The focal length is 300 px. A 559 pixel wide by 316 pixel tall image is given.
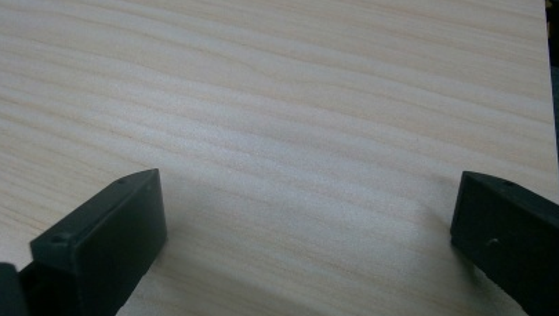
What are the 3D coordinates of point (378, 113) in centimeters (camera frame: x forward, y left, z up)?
(11.9, -3.9, 1.8)

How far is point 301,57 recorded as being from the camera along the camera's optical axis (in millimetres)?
133

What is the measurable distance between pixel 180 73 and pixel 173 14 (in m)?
0.040

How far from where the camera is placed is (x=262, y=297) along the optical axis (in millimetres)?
90

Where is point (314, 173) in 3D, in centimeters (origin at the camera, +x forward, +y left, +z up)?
(10.8, -1.2, -0.5)

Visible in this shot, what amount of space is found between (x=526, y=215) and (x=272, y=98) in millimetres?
89

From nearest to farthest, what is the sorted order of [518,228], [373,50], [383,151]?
1. [518,228]
2. [383,151]
3. [373,50]

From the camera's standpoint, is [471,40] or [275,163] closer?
[275,163]

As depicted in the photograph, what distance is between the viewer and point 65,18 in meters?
0.146

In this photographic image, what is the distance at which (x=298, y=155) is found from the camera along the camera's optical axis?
11.1 cm

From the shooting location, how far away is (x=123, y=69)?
13.0 centimetres

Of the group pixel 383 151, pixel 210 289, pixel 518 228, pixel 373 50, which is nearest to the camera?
pixel 518 228

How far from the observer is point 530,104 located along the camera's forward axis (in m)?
0.121

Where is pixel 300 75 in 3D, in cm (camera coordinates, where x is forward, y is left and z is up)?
(12.8, -0.9, 3.5)

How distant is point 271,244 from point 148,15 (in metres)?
0.126

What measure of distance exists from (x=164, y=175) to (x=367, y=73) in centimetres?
9.2

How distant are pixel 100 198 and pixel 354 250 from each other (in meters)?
0.073

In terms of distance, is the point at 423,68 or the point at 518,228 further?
the point at 423,68

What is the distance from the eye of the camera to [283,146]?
4.42 inches

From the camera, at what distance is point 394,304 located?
0.290ft

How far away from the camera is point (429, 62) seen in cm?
13.1

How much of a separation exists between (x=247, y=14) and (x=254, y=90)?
0.155ft
